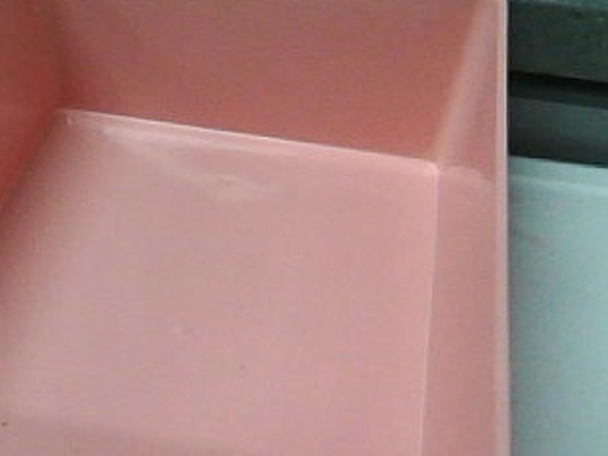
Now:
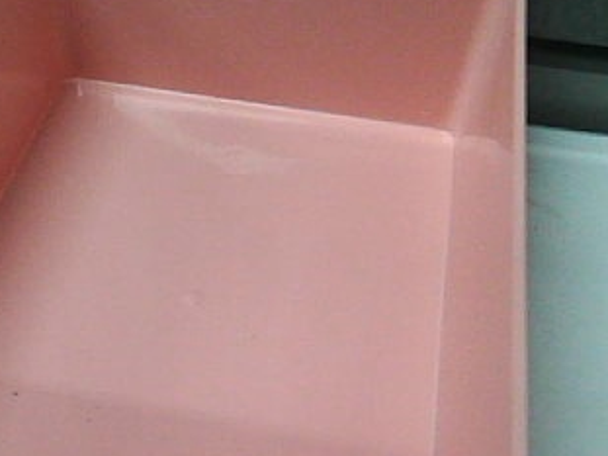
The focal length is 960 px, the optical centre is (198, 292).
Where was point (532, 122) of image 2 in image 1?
[515, 153]
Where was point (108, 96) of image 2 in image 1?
[98, 127]
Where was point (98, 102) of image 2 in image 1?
[88, 132]
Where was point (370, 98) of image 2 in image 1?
[356, 129]
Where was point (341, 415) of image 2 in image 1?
[328, 445]
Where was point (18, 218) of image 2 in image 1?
[8, 248]
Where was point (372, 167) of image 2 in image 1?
[359, 197]
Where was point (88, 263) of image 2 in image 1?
[78, 293]
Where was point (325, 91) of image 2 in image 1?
[312, 122]
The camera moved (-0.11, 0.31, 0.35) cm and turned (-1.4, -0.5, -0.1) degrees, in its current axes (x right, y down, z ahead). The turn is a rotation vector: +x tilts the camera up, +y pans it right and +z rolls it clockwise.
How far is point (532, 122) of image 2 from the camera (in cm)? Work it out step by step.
Same point in image 1: (515, 153)
Lens distortion: small
Without the rotation = (515, 153) rotated by (1.4, 0.5, 0.1) degrees = (526, 129)
Disparity in y = 129 - 122 = 7 px, too small to triangulate
Depth ≈ 53.3 cm
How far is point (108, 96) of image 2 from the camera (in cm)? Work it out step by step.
Same point in image 1: (98, 127)
Lens distortion: small
Without the rotation = (98, 127) rotated by (1.4, 0.5, 0.1) degrees = (106, 103)
Disparity in y = 103 - 96 = 7 px, too small to triangulate
Depth ≈ 53.0 cm
